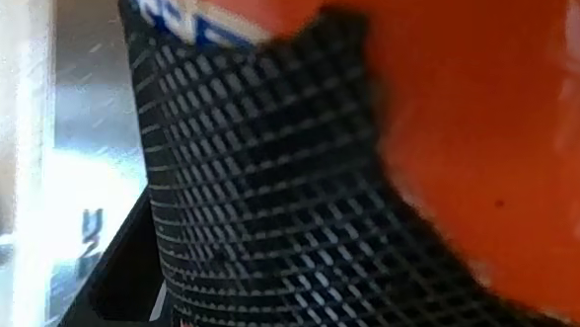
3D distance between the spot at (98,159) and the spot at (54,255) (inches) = 2.7
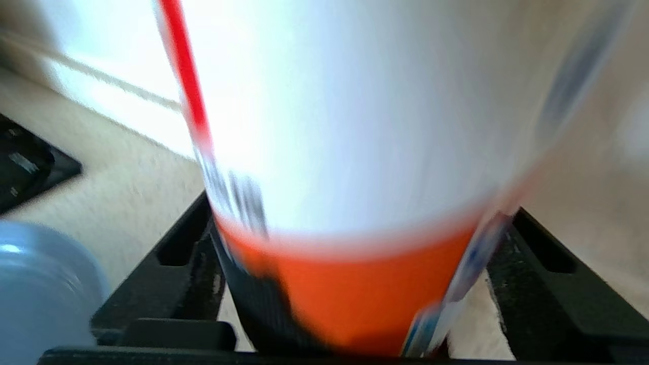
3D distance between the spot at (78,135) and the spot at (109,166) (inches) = 2.4
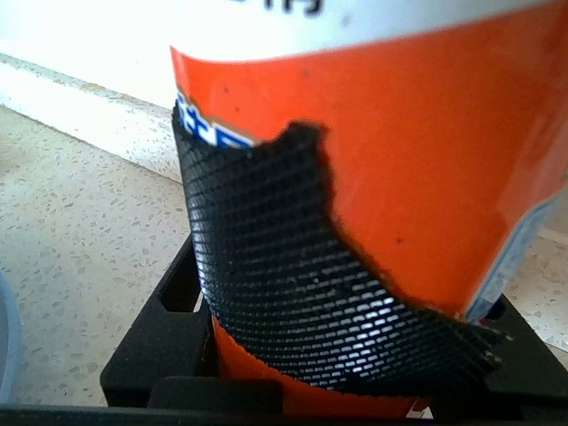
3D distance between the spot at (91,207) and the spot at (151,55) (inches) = 3.6
